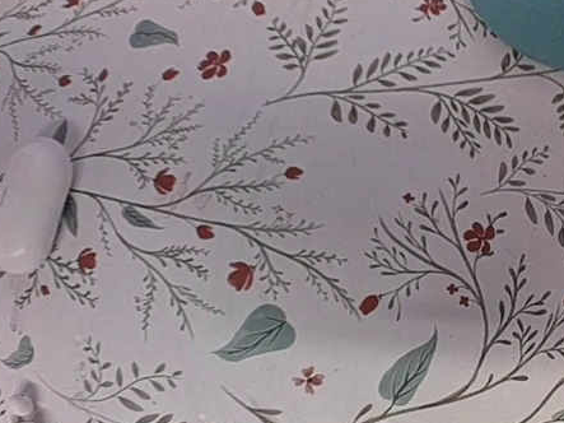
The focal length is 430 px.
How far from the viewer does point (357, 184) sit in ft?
0.564

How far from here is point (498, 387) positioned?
14.3 centimetres

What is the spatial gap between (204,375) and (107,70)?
0.160m

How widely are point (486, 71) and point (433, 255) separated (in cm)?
8.7

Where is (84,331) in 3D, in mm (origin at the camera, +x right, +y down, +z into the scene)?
(-93, 54, 183)

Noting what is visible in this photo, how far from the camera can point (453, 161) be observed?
16.6 cm

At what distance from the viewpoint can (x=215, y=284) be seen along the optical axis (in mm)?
175

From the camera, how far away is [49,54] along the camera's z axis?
22.7 centimetres

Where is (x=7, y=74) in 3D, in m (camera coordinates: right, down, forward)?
(-0.178, -0.088, 0.233)

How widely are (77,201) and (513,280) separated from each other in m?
0.199

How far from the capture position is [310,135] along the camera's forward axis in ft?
0.592

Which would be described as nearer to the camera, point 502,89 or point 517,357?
point 517,357

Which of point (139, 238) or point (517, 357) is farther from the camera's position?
point (139, 238)

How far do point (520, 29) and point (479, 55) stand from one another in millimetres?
24

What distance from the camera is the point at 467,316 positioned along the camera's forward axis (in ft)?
0.499

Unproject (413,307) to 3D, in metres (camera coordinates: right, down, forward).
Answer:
(0.050, 0.037, 0.157)

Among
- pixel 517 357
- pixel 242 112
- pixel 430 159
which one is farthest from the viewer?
pixel 242 112

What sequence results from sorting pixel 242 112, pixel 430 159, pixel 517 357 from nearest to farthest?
1. pixel 517 357
2. pixel 430 159
3. pixel 242 112

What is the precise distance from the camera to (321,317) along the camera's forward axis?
16.3cm

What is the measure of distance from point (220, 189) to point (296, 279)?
0.164 feet

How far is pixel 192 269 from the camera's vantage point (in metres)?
0.178

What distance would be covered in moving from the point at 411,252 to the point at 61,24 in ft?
0.786
